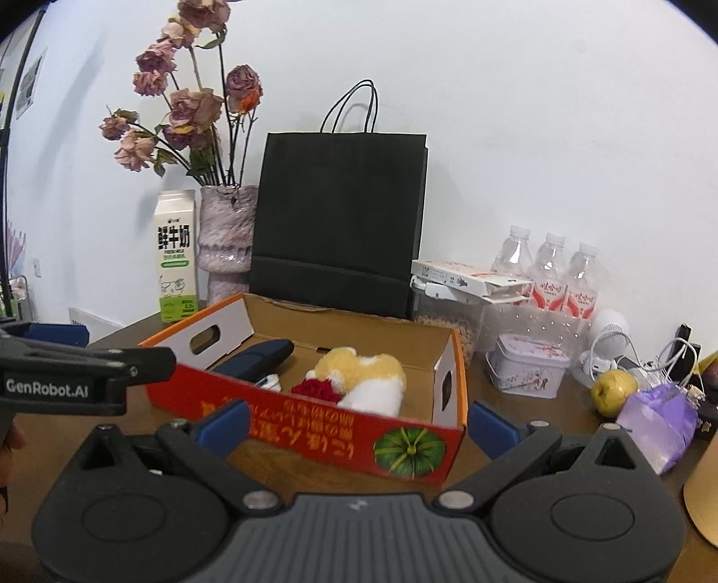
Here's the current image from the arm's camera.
Prompt: Do you think pixel (369,179) or pixel (466,176) is closer to the camera?
Response: pixel (369,179)

Prompt: Depth to pixel (417,147), please. Round it. Write numbers in words.
Response: thirty-eight centimetres

Prompt: Can you tell if pixel (164,341) is closer to the camera than pixel (572,218)? Yes or no?
Response: yes

